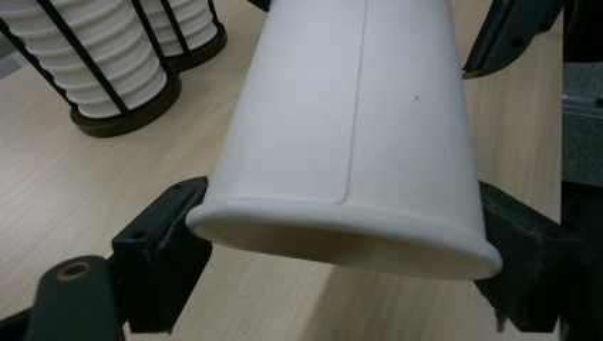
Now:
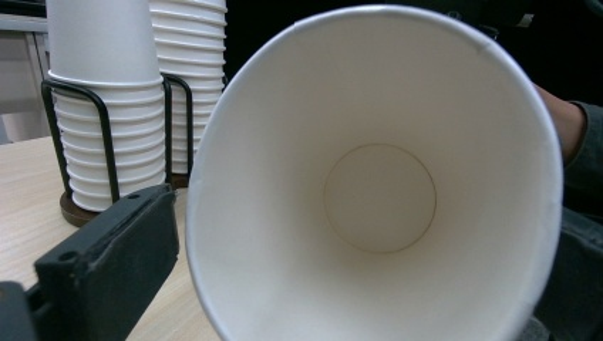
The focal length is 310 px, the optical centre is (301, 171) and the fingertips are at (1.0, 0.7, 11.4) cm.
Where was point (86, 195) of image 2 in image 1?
[87, 103]
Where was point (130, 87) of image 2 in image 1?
out of view
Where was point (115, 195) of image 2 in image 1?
[113, 95]
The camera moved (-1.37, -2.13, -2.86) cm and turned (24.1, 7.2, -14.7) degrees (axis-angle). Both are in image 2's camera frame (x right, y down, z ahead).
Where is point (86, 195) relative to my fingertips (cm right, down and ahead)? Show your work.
Match in image 1: (87, 103)
Lens distortion: small
Without the rotation = (87, 103) rotated by (-24.1, -7.2, 14.7) degrees = (44, 173)
Disparity in x = 44 − 86 = -42 px
Pixels from centre = 44 − 301 = -257 px
Depth = (focal length × move right − pixels from centre × move ahead) / disparity = (310 × (-1.37) − (-257) × (-2.86)) / (-42) = (-424.7 − 735.02) / (-42) = -1159.72 / (-42) = 27.6 cm
Right of the camera ≈ -19.4 cm
Down from the camera ≈ 2.2 cm
From the fingertips = (right, down, depth) − fingertips = (-19.4, 2.2, 27.6) − (1.0, 0.7, 11.4) = (-20.4, 1.5, 16.2) cm
Between the fingers? no
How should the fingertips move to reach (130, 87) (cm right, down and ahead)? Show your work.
Match in image 1: out of view, so can't triangulate
Depth ≈ 25.2 cm
Right of the camera ≈ -14.1 cm
Down from the camera ≈ -6.9 cm
From the fingertips = (right, down, depth) − fingertips = (-14.1, -6.9, 25.2) − (1.0, 0.7, 11.4) = (-15.1, -7.6, 13.8) cm
Between the fingers? no
